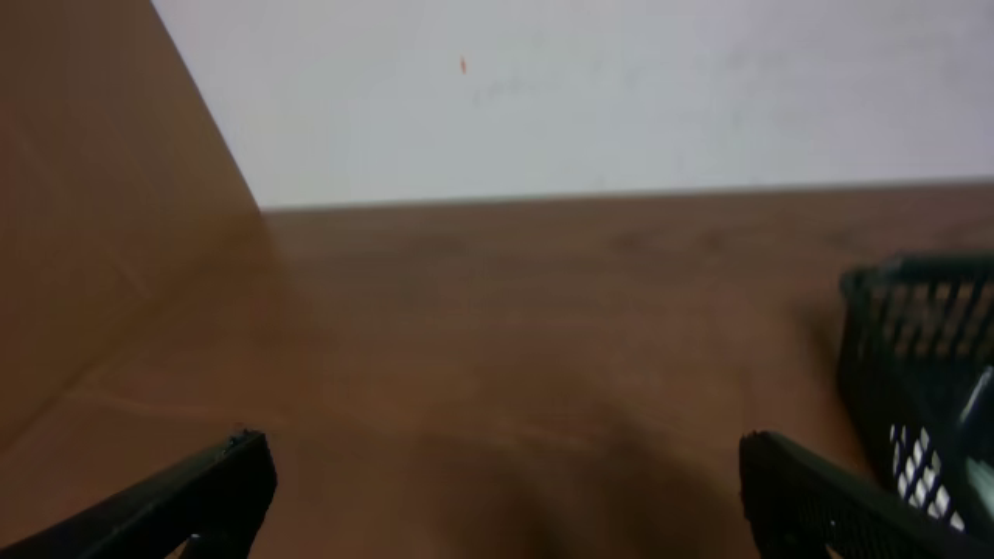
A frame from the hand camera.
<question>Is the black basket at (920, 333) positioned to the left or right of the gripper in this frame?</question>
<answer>right</answer>
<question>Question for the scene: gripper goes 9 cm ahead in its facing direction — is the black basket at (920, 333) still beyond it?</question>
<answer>yes</answer>
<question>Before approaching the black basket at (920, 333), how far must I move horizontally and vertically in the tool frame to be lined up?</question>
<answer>28.0 cm right, 10.6 cm down</answer>
